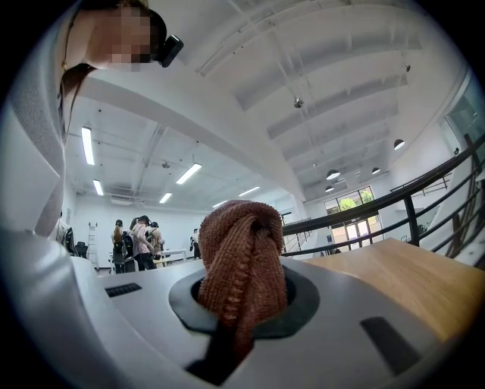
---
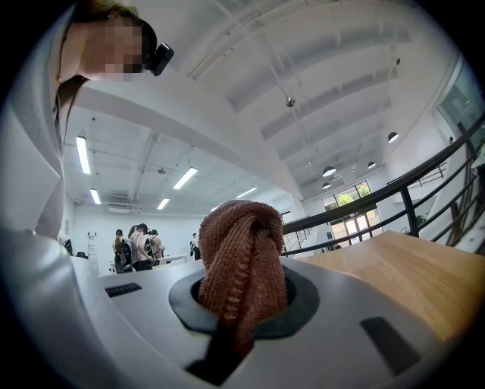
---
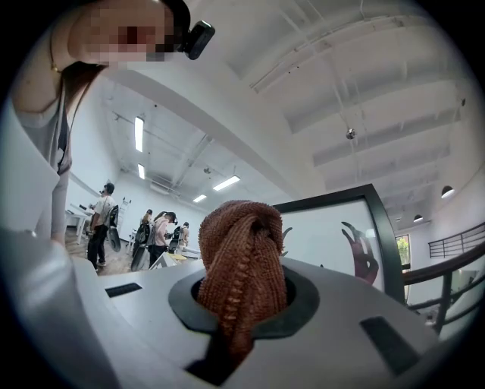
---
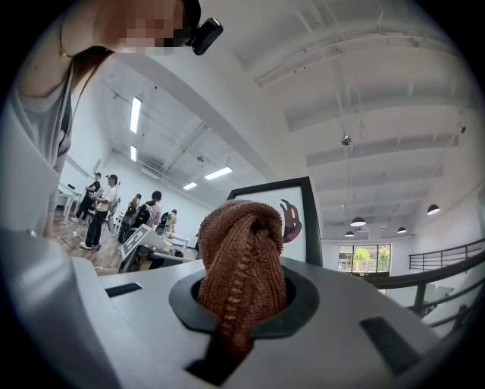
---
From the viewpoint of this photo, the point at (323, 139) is 2.47 metres away.
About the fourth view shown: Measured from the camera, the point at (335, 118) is 1.83 metres away.
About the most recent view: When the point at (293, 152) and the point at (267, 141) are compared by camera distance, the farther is the point at (293, 152).
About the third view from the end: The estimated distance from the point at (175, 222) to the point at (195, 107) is 6.66 metres.
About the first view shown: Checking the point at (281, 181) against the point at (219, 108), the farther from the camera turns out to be the point at (281, 181).
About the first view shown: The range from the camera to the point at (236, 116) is 2.04 metres.
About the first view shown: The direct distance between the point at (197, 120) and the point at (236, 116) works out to 1.25 metres.
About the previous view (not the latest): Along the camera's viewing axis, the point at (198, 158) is 3.76 metres out.
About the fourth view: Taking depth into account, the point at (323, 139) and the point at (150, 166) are 7.26 metres apart.
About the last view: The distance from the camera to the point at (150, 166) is 4.80 metres.
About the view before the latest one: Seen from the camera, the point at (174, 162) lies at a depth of 4.08 metres.
